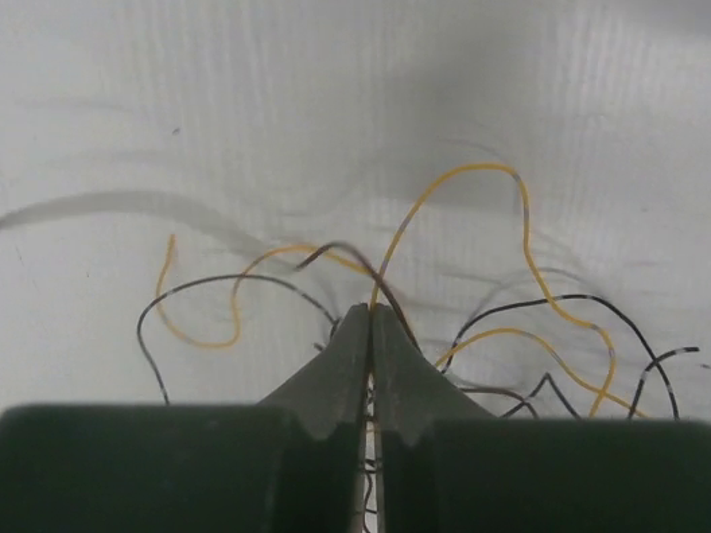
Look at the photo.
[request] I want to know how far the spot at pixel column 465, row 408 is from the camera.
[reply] The camera is 0.08 m from the spot at pixel column 465, row 408.
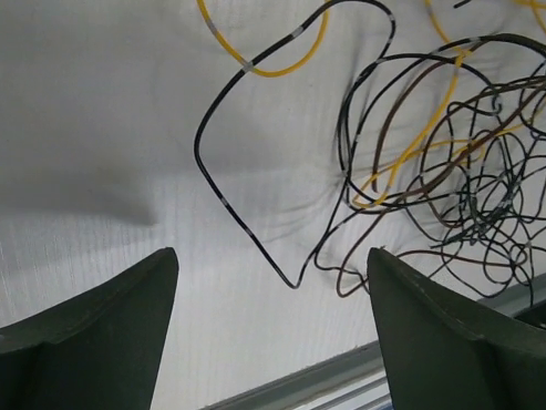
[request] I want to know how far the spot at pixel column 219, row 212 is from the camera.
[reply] The camera is 0.17 m from the spot at pixel column 219, row 212.
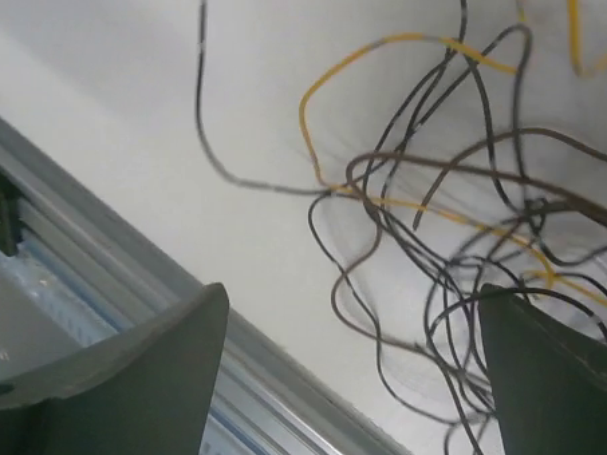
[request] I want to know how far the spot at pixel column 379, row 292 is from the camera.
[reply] The camera is 0.22 m from the spot at pixel column 379, row 292.
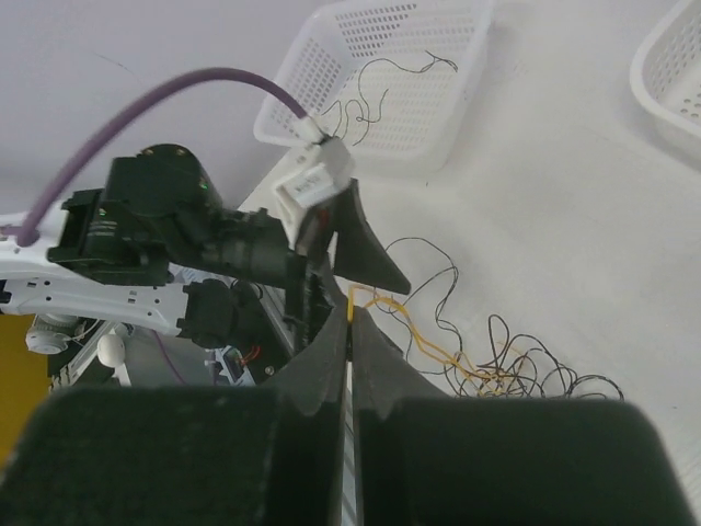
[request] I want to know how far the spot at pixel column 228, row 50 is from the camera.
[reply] The camera is 0.70 m from the spot at pixel column 228, row 50.
